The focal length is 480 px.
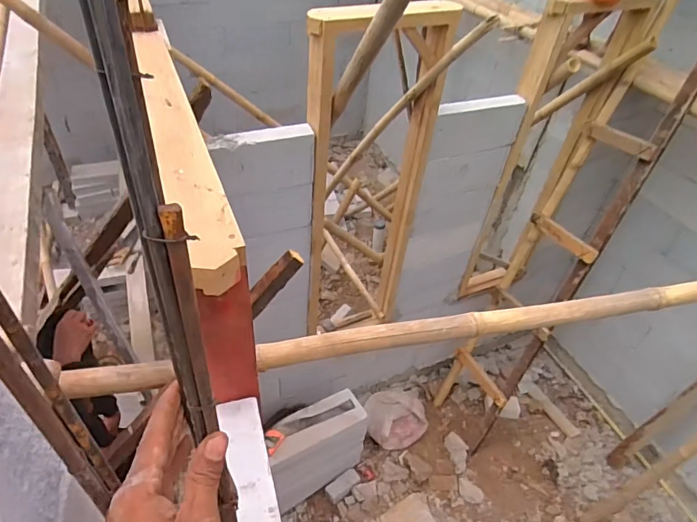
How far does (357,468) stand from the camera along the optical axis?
257.2 centimetres

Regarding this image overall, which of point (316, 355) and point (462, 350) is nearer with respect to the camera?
point (316, 355)

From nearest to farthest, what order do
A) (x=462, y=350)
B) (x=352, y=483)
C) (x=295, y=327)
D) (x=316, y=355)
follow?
(x=316, y=355) → (x=295, y=327) → (x=352, y=483) → (x=462, y=350)

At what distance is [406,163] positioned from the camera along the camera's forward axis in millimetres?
1867

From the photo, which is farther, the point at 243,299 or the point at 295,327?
the point at 295,327

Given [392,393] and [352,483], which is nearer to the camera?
[352,483]

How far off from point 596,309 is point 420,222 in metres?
1.125

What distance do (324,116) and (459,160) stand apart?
692 millimetres

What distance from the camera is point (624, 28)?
6.109ft

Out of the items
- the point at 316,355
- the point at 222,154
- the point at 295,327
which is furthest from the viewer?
the point at 295,327

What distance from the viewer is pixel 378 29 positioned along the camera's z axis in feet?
3.864

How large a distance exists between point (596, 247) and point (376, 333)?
1449 millimetres

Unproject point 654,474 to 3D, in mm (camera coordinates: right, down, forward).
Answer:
(1408, 982, 2220)

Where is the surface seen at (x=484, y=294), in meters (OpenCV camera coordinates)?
(0.710, 0.176, 2.520)

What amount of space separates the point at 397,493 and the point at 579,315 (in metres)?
1.790

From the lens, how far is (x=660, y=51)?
87.21 inches

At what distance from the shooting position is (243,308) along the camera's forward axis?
0.710m

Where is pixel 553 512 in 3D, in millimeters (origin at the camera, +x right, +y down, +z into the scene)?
(1032, 1270, 2415)

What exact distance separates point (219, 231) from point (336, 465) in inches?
80.67

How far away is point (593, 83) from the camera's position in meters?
1.992

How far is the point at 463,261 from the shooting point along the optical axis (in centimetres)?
239.8

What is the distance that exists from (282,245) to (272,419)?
0.933m

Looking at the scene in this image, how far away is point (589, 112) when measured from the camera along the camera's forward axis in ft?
6.792
